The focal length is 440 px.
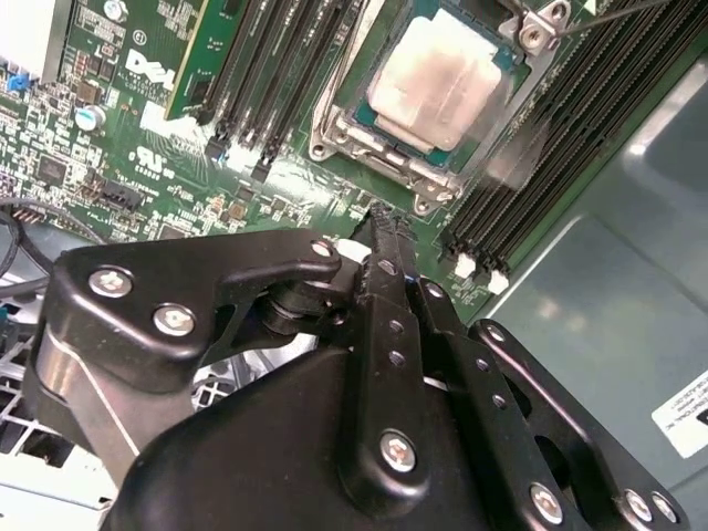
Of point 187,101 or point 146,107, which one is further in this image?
point 146,107

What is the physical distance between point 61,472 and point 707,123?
0.30 metres

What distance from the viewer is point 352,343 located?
8.8 centimetres

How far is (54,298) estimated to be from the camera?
6.5 cm

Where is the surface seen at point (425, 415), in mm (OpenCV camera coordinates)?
(12, 25, 72)

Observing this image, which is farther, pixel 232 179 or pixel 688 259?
pixel 232 179

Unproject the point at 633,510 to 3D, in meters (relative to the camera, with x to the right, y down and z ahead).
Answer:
(0.050, 0.044, 0.077)

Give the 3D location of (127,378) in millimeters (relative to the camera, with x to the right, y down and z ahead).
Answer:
(-34, 18, 66)

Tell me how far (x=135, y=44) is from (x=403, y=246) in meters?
0.13

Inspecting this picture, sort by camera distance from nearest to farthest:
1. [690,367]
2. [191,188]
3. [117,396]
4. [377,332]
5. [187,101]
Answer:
1. [117,396]
2. [377,332]
3. [690,367]
4. [187,101]
5. [191,188]

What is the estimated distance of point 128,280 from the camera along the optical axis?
7.2 centimetres

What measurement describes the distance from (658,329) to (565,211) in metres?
0.08

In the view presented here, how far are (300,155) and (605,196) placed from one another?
13.8cm

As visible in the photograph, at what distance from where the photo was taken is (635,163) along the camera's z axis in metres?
0.19

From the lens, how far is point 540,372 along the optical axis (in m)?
0.11

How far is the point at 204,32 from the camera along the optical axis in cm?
14.4

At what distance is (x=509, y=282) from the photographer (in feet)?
0.76

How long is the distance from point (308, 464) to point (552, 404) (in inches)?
2.62

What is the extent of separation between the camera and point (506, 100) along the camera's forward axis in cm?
18.4

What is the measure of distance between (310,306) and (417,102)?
0.11 meters

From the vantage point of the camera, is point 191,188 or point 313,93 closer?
point 313,93

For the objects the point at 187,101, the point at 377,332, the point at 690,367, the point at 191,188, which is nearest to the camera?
the point at 377,332

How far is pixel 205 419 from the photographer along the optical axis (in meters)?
0.06
